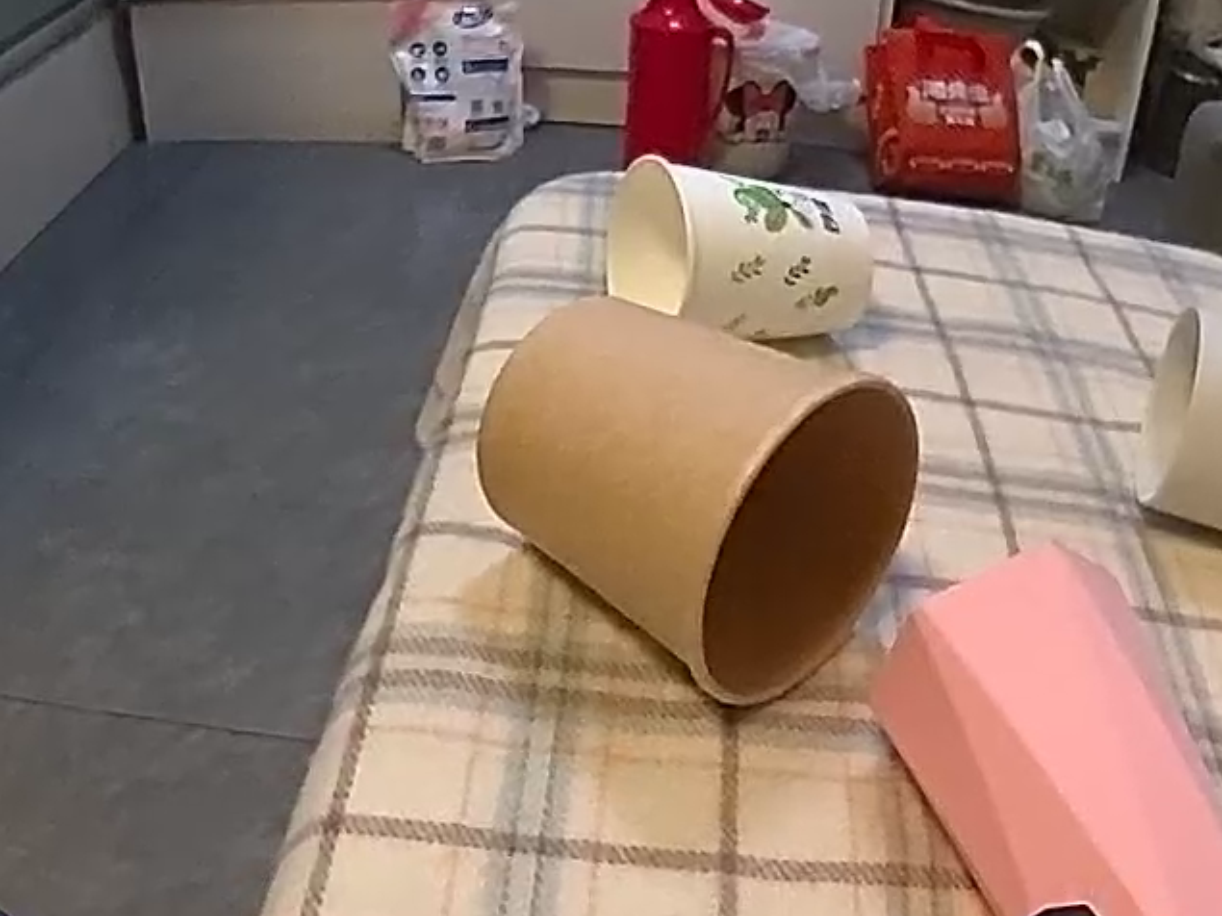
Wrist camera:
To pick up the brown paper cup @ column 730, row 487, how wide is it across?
Approx. 7.4cm.

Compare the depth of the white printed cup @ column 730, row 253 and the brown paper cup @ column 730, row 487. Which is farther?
The white printed cup.

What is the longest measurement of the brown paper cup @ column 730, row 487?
Approx. 11.7cm.

